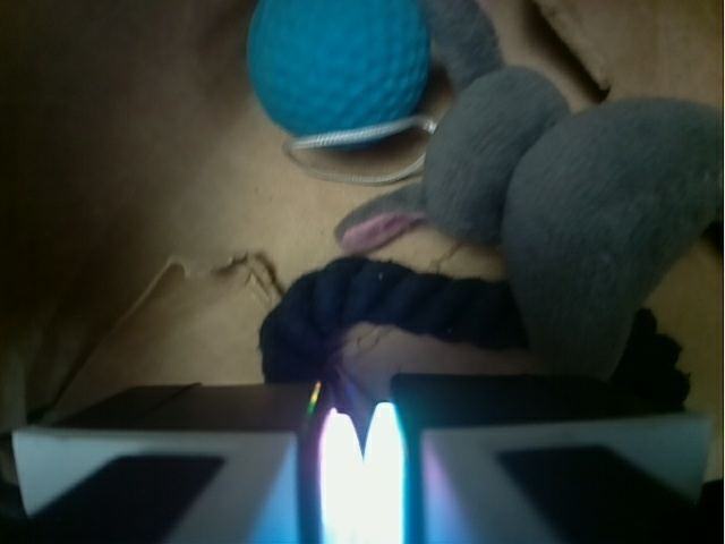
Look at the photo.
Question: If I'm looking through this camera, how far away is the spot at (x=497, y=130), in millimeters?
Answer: Around 74 mm.

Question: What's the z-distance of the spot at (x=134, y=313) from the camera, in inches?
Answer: 4.7 in from the camera.

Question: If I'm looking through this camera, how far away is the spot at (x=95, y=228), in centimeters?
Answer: Its depth is about 10.7 cm.

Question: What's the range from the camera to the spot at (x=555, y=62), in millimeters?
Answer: About 95 mm.

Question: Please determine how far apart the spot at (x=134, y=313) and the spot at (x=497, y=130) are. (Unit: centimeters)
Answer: They're about 11.7 cm apart.

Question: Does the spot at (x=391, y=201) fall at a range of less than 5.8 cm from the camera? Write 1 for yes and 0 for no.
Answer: 0

